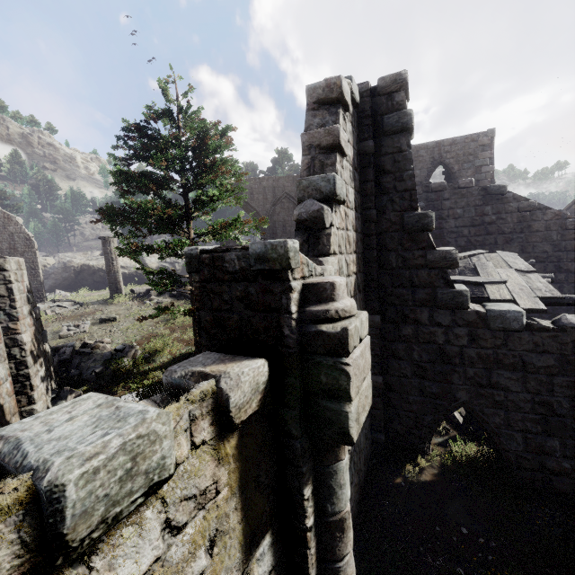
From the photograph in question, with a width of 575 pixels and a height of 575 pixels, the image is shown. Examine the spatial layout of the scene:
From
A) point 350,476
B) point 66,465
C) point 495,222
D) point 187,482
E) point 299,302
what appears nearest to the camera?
point 66,465

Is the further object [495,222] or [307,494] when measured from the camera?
[495,222]

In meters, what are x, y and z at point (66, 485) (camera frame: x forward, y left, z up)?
(1.28, 0.99, -0.88)

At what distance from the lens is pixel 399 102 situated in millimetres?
6883

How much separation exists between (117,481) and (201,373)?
1.04 meters

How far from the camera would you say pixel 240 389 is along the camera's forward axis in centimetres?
240

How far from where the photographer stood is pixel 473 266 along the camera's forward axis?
9984mm

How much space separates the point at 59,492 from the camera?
127 centimetres

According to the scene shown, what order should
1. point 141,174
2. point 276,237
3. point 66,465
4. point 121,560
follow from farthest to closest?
point 276,237
point 141,174
point 121,560
point 66,465

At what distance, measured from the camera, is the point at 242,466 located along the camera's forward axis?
8.52 feet

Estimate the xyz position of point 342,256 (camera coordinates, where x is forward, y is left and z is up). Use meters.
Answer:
(5.55, -1.07, 0.60)

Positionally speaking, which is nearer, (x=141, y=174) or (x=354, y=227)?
(x=354, y=227)

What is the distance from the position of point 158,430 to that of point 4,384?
8.50m

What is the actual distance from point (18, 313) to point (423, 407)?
10863 millimetres

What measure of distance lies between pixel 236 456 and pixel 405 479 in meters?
6.62

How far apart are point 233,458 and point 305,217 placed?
3.59m

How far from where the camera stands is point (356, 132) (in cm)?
680

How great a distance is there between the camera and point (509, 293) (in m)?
7.34

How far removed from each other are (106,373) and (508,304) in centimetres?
1456

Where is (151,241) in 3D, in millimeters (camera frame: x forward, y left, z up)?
(79625, 37697, 12815)

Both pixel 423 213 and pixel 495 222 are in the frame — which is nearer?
pixel 423 213

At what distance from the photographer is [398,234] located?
723 cm

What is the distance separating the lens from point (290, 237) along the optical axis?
25125mm
